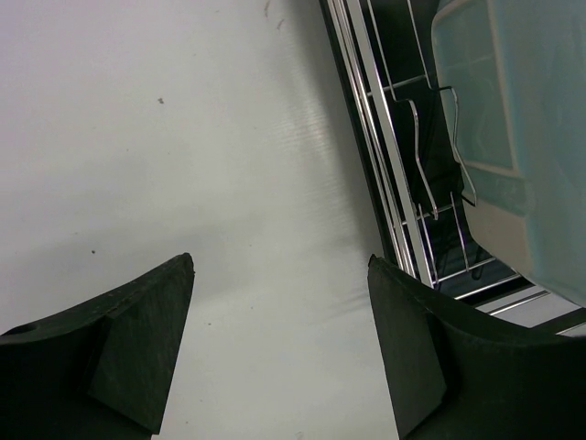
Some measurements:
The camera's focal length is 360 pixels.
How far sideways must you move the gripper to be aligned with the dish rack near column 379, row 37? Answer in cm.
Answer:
Something like 7.1 cm right.
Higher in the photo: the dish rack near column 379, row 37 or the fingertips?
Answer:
The dish rack near column 379, row 37 is higher in the photo.
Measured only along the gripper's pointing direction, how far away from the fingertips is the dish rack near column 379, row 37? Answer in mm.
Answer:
Approximately 197 mm.
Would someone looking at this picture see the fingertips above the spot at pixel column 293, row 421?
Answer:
Yes.
